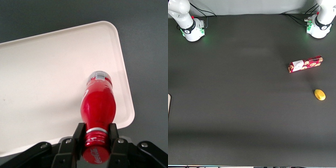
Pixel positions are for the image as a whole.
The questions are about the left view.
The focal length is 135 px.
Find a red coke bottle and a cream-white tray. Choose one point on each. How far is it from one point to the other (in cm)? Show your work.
Red coke bottle: pixel (98, 108), depth ≈ 15.2 cm
Cream-white tray: pixel (43, 84), depth ≈ 32.8 cm
Gap in the image plane ≈ 14.6 cm
Depth gap = 32.8 - 15.2 = 17.6 cm
Straight-line distance = sqrt(gap in the image plane^2 + depth gap^2) = sqrt(14.6^2 + 17.6^2) = 22.9 cm
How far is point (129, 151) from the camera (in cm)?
9.8
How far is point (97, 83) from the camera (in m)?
0.206
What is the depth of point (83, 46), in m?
0.326
